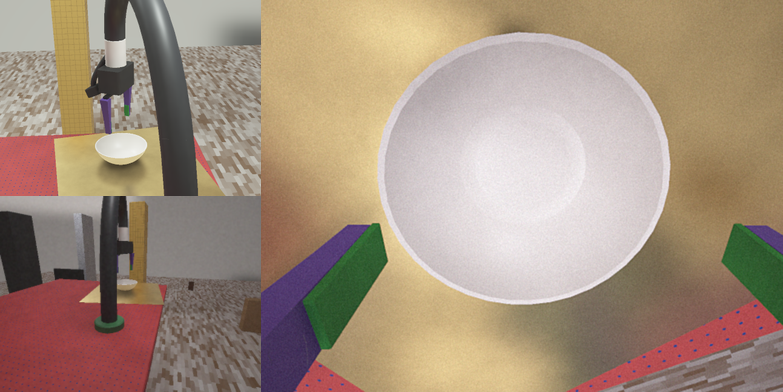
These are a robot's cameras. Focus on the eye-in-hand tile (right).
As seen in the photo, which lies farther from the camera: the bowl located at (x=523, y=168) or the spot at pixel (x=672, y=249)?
The spot at pixel (x=672, y=249).
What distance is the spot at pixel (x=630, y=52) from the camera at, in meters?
0.157 meters.
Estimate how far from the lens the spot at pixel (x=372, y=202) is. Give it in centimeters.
18.9 centimeters.
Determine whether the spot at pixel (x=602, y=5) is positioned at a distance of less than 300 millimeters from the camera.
Yes.
